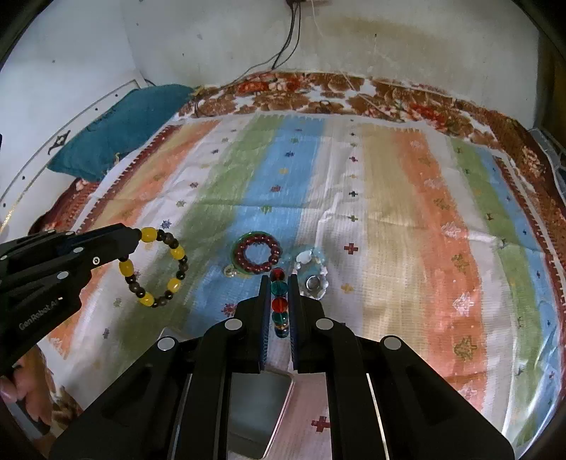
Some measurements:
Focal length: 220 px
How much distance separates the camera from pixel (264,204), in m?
0.377 m from the camera.
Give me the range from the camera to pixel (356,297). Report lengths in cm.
Around 25.3 cm.
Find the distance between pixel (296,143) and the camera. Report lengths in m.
Pixel (296,143) sits about 0.491 m away.
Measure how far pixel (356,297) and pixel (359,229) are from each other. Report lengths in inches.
Around 4.2 in.
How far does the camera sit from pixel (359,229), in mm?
Approximately 315 mm.
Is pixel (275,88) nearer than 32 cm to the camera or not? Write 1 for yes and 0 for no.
0
